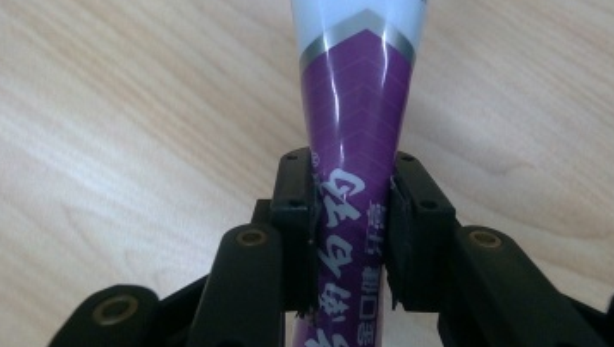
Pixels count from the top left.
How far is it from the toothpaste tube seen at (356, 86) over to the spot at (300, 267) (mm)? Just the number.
40
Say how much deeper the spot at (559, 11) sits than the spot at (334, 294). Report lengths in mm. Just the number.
79
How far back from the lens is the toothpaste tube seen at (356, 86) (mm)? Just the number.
80
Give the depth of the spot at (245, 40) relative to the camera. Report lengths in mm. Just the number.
160
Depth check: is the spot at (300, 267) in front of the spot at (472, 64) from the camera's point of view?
Yes
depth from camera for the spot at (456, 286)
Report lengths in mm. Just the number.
73
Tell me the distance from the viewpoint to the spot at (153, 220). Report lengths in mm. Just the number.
157
